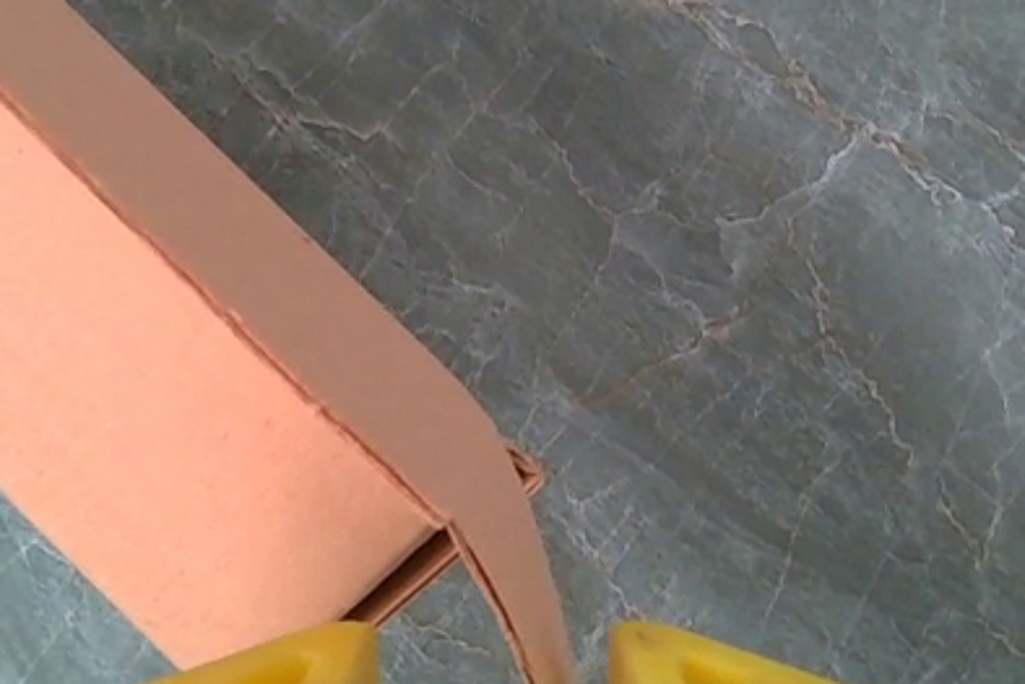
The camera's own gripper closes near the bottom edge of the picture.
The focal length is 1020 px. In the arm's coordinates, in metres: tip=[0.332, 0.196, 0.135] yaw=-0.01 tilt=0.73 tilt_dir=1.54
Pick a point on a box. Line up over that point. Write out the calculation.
Box: pixel (110, 321)
Spot straight below the gripper: (485, 619)
Gap right in the image ≈ -0.038 m
Gap up in the image ≈ 0.033 m
Image right, in the arm's axes = (cos(yaw), sin(yaw)) = (cos(-0.01), sin(-0.01)) = (1.000, -0.010)
Image up, in the arm's axes = (-sin(yaw), cos(yaw)) = (0.010, 1.000)
Move = gap right · image right + gap up · image up = -0.038 · (1.000, -0.010) + 0.033 · (0.010, 1.000) = (-0.038, 0.033) m
Target = tip + move = (0.332, 0.196) + (-0.038, 0.033) = (0.294, 0.229) m
Distance to move = √((-0.038)² + 0.033²) = 0.050 m
Lined up already (within 0.02 m)? 0.050 ≥ 0.02, so no
